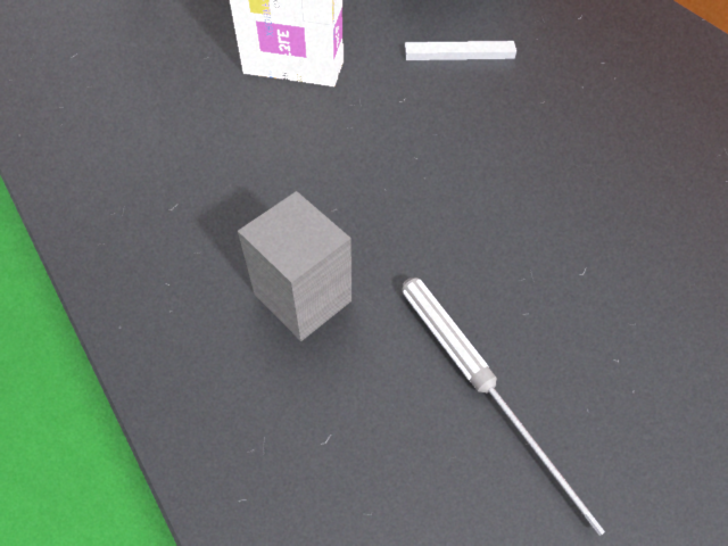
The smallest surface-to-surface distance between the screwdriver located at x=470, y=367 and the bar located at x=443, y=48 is 8.0 inches.
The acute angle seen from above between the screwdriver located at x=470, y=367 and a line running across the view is 58°.
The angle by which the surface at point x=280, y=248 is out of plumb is 90°.
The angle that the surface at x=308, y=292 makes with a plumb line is 0°.
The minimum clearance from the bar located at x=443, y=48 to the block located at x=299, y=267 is 7.7 inches.
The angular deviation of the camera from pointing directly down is 33°.
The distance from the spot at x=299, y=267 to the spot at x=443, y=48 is 10.2 inches.
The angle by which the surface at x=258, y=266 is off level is 90°.
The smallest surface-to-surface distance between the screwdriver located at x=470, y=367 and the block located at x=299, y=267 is 1.1 inches.
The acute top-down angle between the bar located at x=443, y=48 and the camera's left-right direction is 2°.
